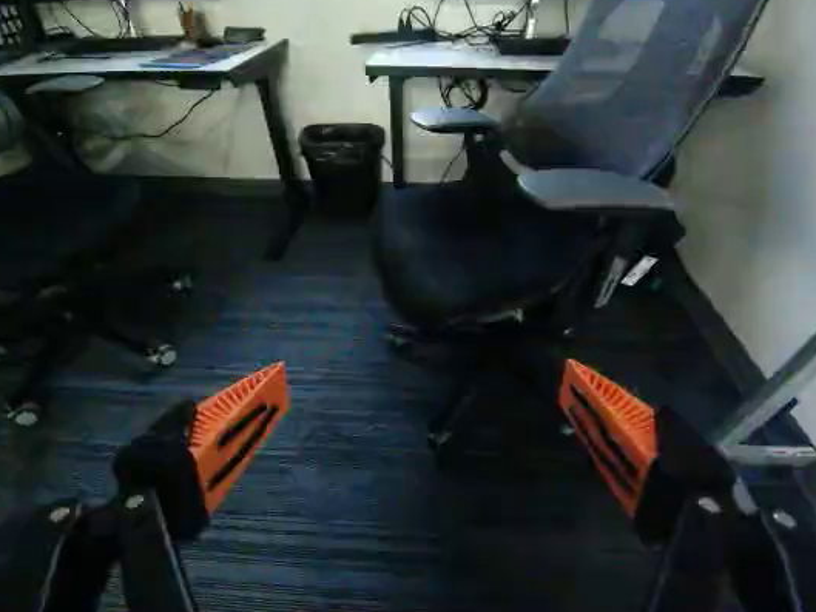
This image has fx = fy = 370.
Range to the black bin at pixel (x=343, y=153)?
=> 63.8 inches
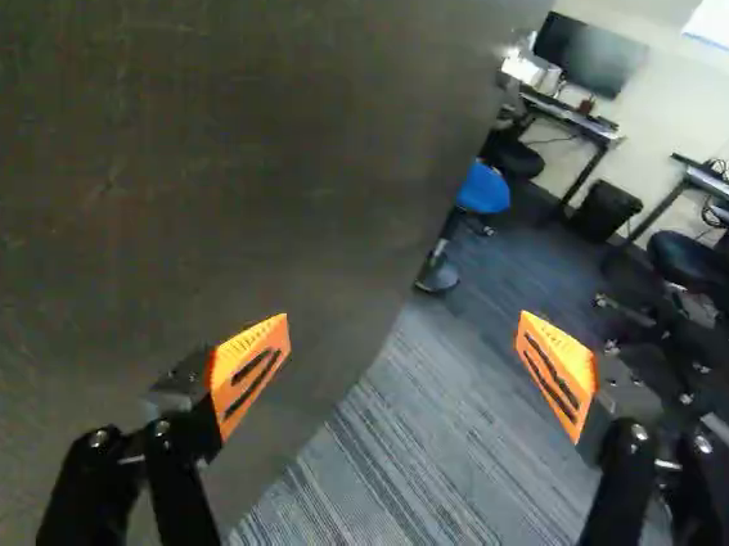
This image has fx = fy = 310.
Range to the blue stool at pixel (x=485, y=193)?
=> 46.5 inches
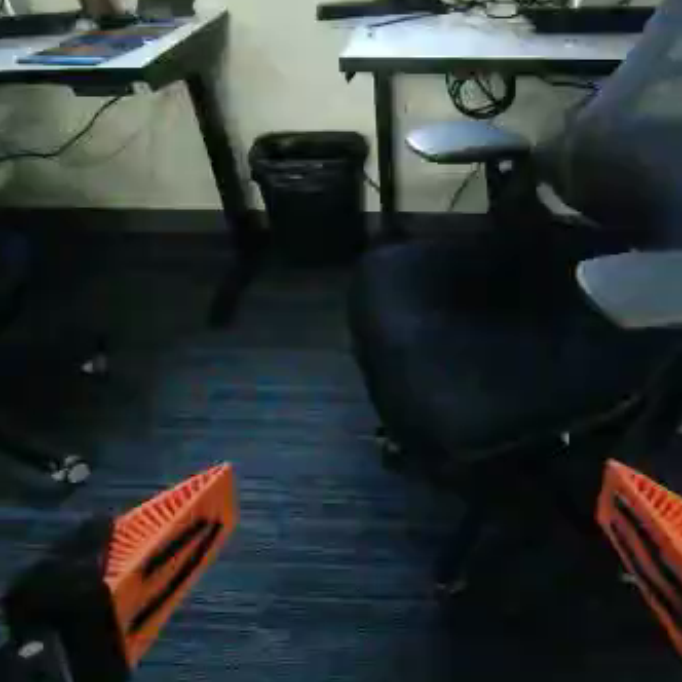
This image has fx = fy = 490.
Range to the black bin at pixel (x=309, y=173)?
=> 60.1 inches
